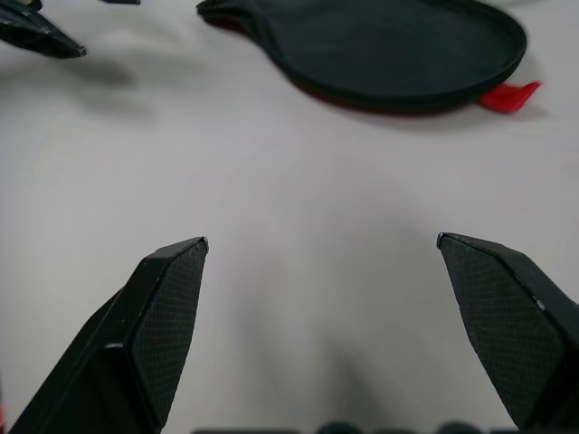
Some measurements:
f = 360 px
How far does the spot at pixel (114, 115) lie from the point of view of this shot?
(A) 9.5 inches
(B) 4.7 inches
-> A
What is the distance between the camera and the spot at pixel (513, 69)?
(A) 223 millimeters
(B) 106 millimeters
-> A
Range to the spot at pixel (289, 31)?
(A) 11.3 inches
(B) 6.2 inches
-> A
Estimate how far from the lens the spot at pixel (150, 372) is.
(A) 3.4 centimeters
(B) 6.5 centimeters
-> B
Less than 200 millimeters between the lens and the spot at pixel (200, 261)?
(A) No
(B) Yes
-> B
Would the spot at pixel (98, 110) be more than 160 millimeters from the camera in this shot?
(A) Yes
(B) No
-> A
